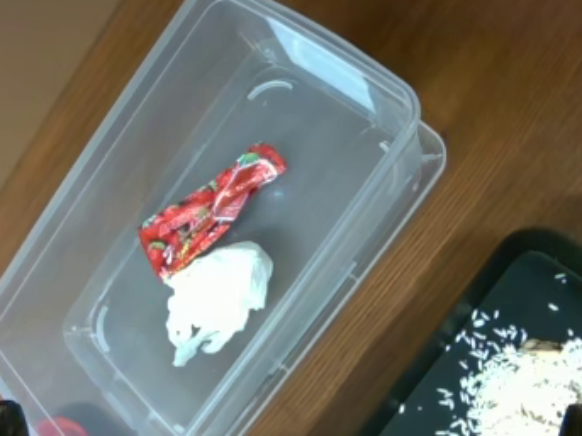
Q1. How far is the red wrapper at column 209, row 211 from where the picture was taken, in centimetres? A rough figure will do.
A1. About 43 cm.

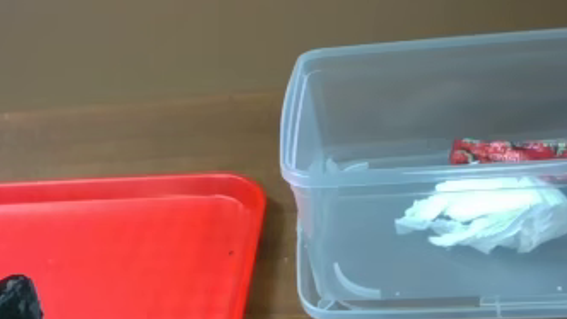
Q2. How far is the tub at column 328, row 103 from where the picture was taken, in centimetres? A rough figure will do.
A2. About 45 cm.

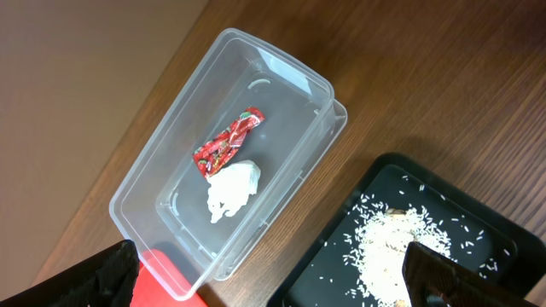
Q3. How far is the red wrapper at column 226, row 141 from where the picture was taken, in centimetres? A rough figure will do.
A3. About 43 cm.

